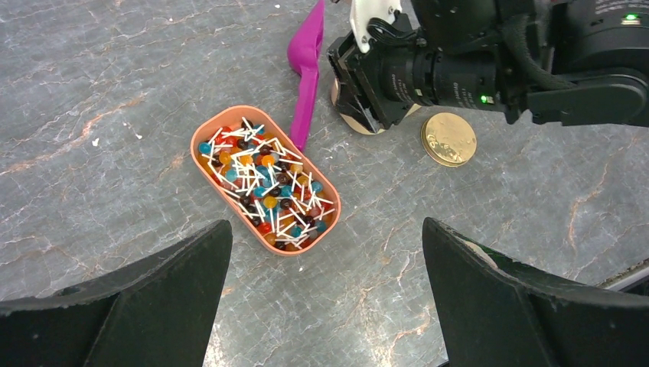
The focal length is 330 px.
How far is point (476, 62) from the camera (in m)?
0.224
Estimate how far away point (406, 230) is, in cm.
43.5
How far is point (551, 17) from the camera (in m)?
0.219
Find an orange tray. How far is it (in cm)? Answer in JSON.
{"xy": [228, 118], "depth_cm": 40.5}
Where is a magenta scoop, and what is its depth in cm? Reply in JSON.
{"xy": [303, 53], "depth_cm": 43.3}
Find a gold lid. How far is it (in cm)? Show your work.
Pixel: (447, 131)
Opposite edges: (428, 119), (469, 159)
Apparent size = sqrt((469 - 428)^2 + (159 - 119)^2) = 57 px
Actual size: about 8.2 cm
Depth = focal length * actual size / apparent size = 330 * 8.2 / 57 = 47.5 cm
